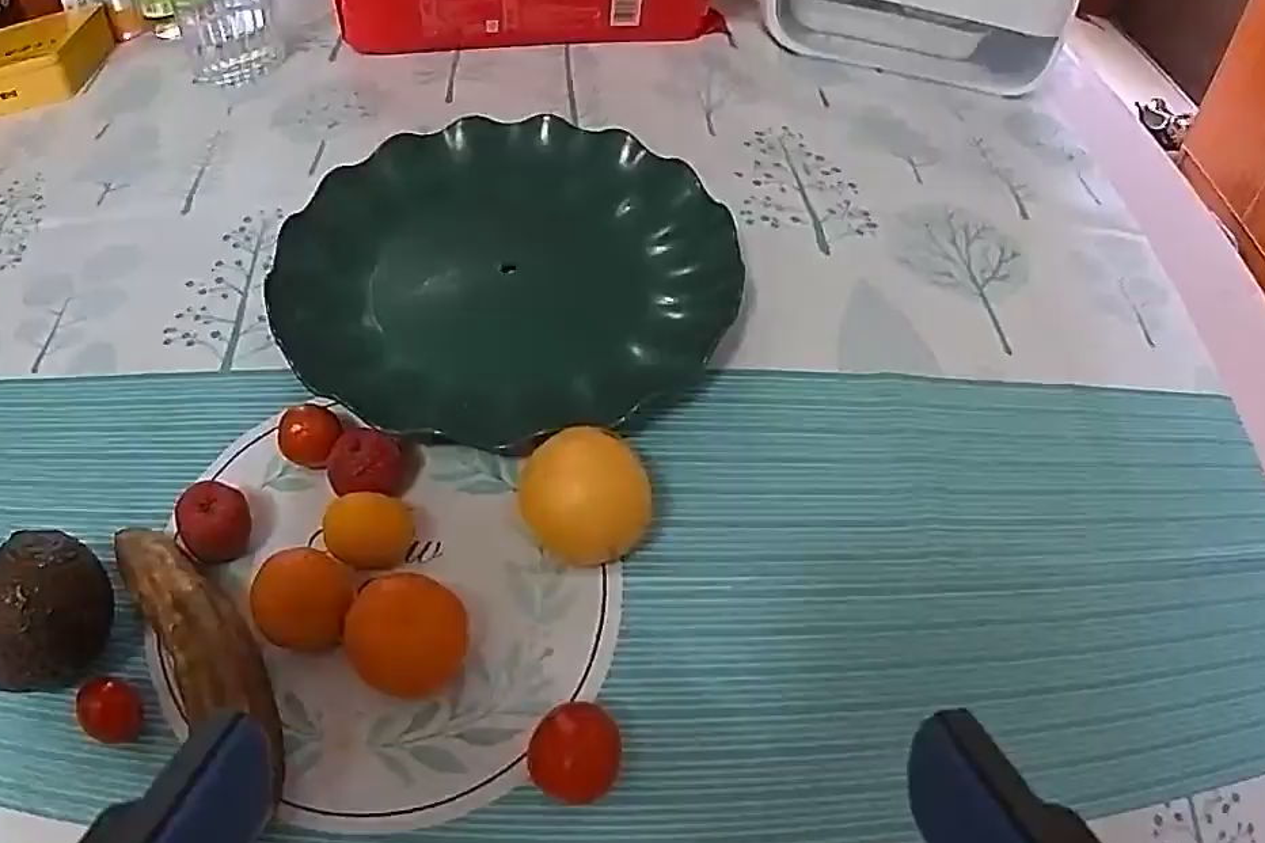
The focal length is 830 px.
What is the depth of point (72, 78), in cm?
55.0
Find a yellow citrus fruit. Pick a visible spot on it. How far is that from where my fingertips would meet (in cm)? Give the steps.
Where the fingertips would meet: at (596, 710), depth: about 12.9 cm
Yellow citrus fruit: at (582, 488), depth: about 30.9 cm
Ahead = object depth - fingertip depth = 30.9 - 12.9 = 18.0 cm
Right of the fingertips: about -0.4 cm
Down from the fingertips: about -3.4 cm
Total distance = sqrt(ahead^2 + right^2 + down^2) = sqrt(18.0^2 + (-0.4)^2 + (-3.4)^2) = 18.3 cm
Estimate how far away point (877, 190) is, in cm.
48.7
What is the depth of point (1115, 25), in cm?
234.2
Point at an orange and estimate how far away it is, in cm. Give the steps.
Pixel: (409, 623)
Edge pixels: (405, 573), (405, 698)
Apparent span = 698 - 573 = 125 px
Actual span: about 4.6 cm
Depth = focal length * actual span / apparent span = 830 * 4.6 / 125 = 30.5 cm
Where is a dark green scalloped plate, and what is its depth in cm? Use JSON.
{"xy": [492, 285], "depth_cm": 41.7}
